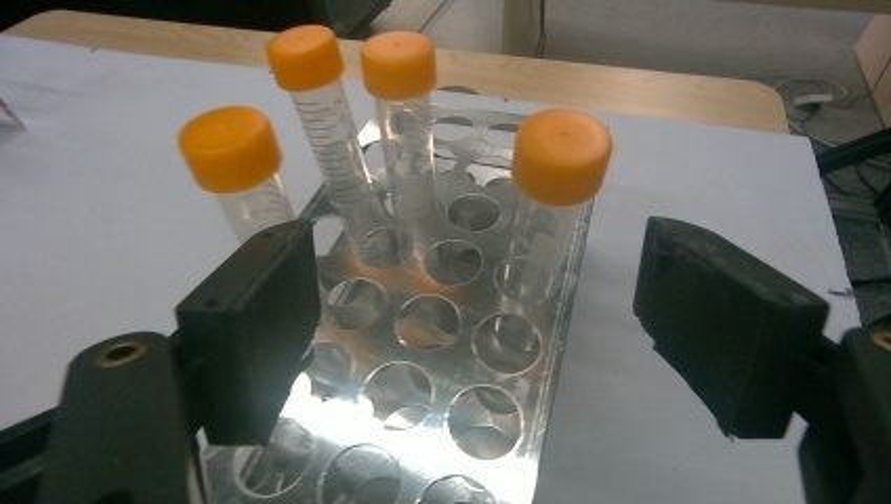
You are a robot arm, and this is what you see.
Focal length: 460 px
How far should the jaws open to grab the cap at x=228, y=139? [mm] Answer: Close to 19 mm.
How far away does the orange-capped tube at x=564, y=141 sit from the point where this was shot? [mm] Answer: That's 98 mm.
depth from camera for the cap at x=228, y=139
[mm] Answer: Maybe 102 mm.
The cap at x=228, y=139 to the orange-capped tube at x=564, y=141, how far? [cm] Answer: approx 7.4 cm
